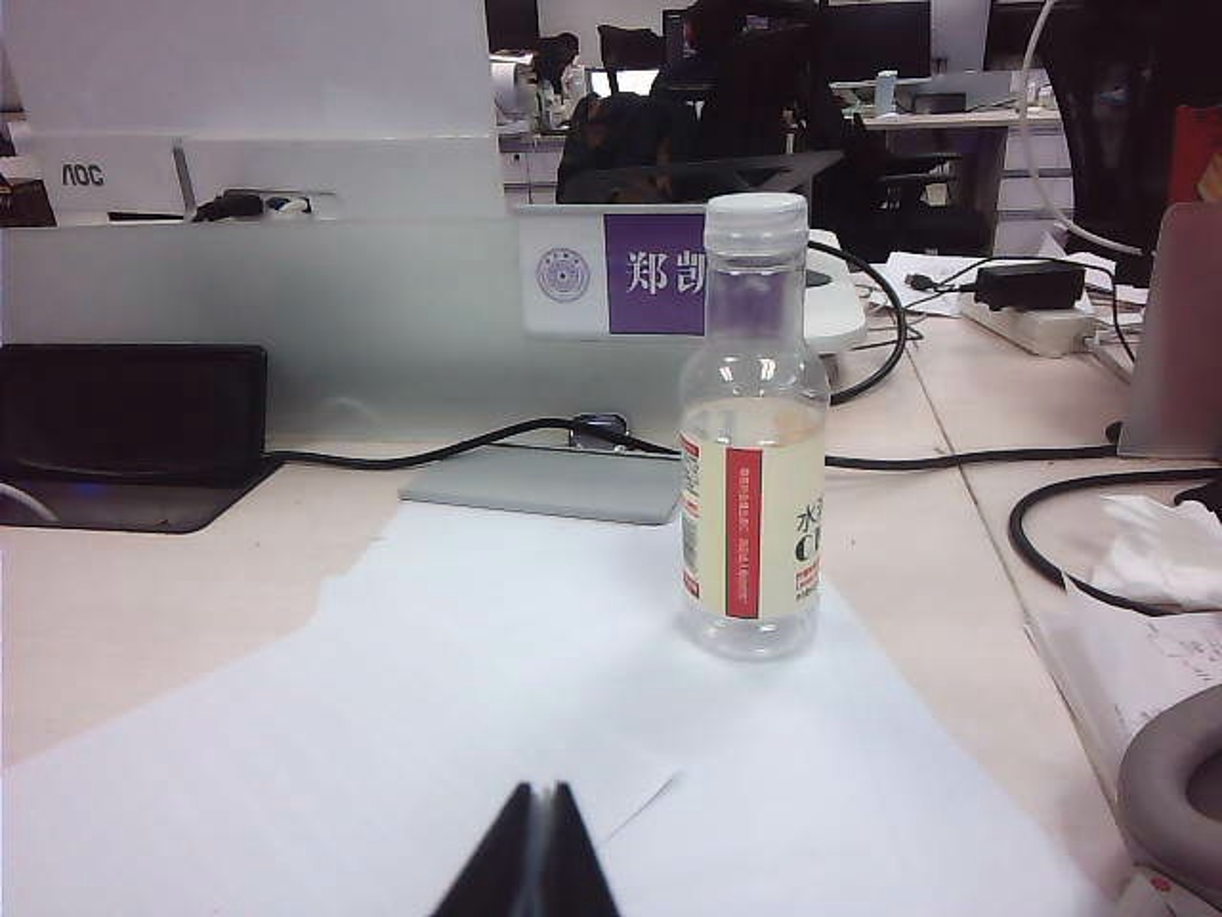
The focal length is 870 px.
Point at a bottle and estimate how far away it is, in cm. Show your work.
Location: (753, 390)
Edge pixels: (754, 193), (754, 658)
Size in the image = 658 - 193 = 465 px
True size ≈ 20.1 cm
Distance = focal length · true size / size in the image = 870 · 20.1 / 465 = 37.6 cm
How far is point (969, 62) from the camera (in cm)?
367.4
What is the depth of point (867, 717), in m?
0.359
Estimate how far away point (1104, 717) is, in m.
0.343
